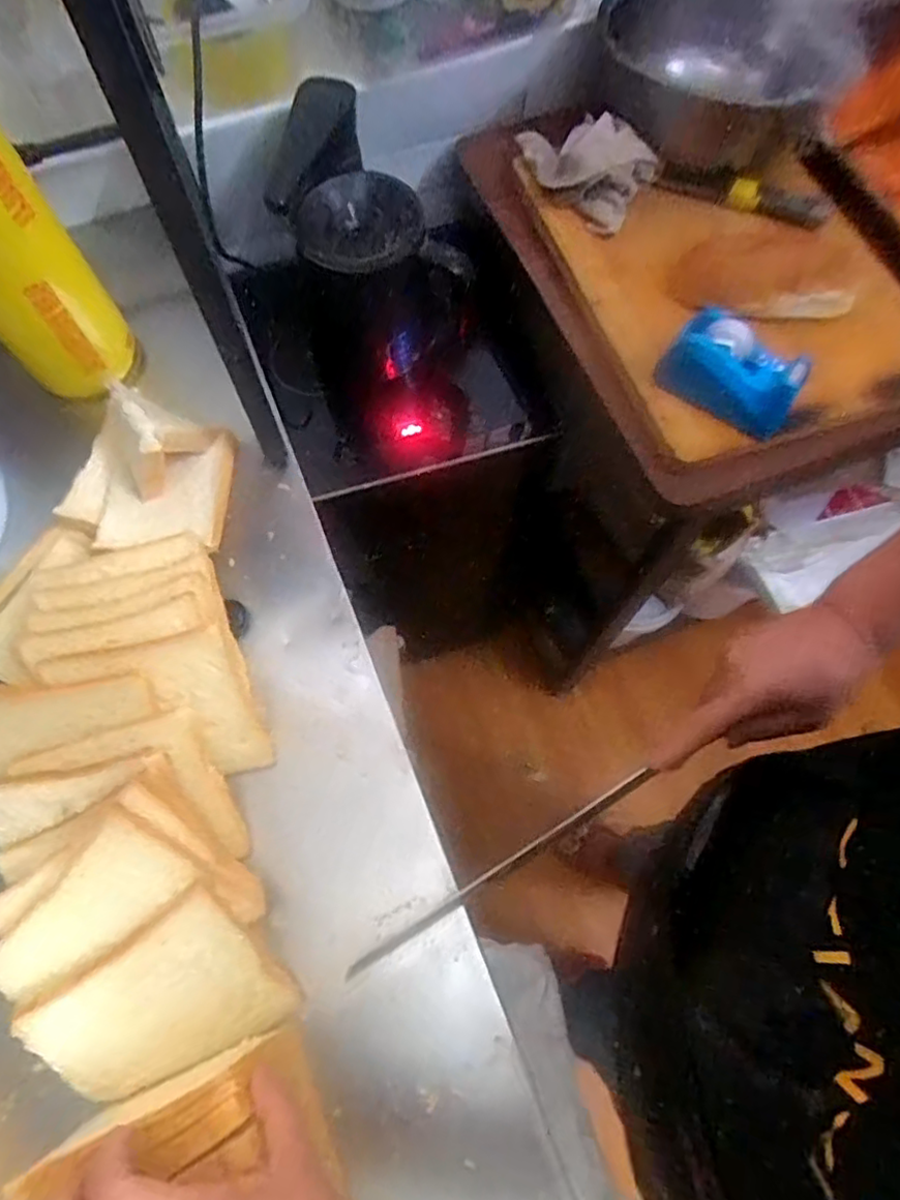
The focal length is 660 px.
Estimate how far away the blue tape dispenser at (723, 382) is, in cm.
57.0
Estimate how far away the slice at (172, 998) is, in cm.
39.2
